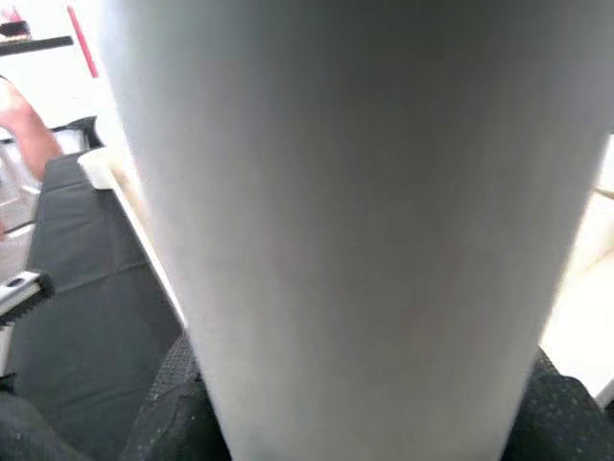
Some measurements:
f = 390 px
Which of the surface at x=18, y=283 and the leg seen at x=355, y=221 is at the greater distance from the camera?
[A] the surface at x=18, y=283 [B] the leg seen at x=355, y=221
A
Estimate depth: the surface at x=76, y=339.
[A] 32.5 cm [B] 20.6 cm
A
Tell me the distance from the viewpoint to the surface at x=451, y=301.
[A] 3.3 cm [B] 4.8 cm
B
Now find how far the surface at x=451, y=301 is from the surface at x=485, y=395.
2.1 cm
